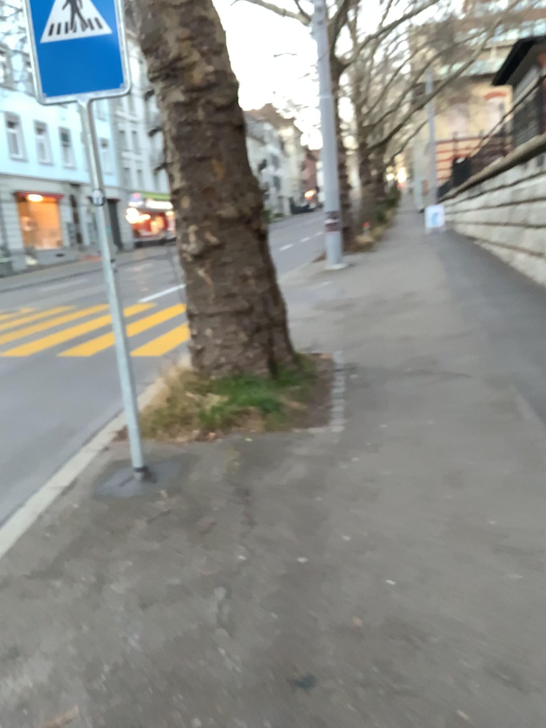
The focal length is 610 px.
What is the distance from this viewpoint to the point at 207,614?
2441 mm

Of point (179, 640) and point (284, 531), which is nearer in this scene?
point (179, 640)

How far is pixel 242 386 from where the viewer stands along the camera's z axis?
4.59 metres

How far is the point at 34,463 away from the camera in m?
4.59

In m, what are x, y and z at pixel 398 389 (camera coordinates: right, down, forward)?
(1.00, 0.27, 4.86)

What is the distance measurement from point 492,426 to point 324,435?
1.09m

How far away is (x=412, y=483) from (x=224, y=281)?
2.38 meters

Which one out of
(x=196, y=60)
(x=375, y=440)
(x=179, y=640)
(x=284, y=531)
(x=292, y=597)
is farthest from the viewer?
(x=196, y=60)

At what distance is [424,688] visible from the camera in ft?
6.33

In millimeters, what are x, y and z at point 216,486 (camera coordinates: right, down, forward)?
(-327, 766, 3600)

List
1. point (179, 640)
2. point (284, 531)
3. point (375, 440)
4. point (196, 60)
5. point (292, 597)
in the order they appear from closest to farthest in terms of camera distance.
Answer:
1. point (179, 640)
2. point (292, 597)
3. point (284, 531)
4. point (375, 440)
5. point (196, 60)

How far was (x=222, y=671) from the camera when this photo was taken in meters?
2.13

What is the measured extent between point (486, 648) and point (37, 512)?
296 cm

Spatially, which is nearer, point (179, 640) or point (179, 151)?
point (179, 640)

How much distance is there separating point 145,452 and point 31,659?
6.50ft

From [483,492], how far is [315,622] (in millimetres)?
1248

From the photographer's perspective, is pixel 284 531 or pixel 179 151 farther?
pixel 179 151

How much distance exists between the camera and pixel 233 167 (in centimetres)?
485

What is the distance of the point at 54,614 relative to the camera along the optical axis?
259 cm

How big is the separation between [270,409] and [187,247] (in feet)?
4.80

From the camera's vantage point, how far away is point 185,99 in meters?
4.64

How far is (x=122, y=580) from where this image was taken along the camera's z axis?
2766 mm

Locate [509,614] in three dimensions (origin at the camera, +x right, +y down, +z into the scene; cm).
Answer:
(85, 93, 220)
